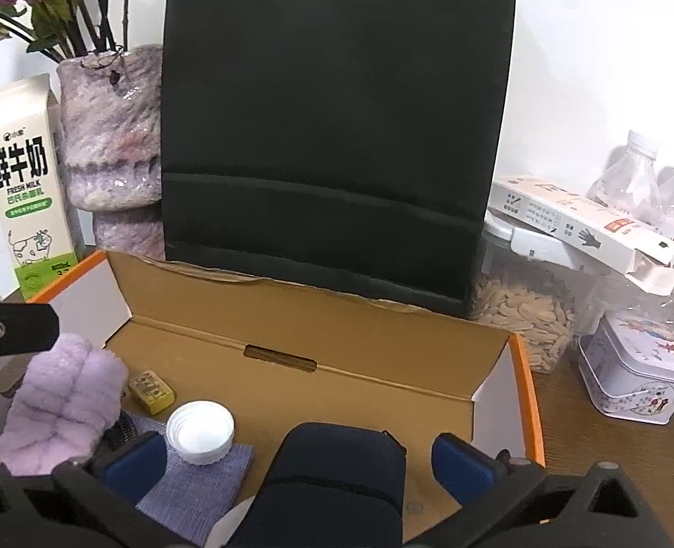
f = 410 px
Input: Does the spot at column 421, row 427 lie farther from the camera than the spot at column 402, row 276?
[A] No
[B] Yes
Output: A
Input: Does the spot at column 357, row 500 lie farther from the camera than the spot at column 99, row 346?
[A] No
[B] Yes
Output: A
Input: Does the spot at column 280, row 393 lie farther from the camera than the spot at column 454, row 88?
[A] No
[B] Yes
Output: B
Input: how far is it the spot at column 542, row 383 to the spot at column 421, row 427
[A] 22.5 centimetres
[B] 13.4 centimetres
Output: B
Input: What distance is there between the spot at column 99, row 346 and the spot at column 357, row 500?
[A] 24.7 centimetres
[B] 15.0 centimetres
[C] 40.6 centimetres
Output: A
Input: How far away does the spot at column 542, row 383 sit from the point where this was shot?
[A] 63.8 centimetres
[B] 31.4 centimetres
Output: B
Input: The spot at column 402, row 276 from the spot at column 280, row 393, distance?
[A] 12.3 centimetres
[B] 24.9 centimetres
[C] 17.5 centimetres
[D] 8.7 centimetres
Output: A
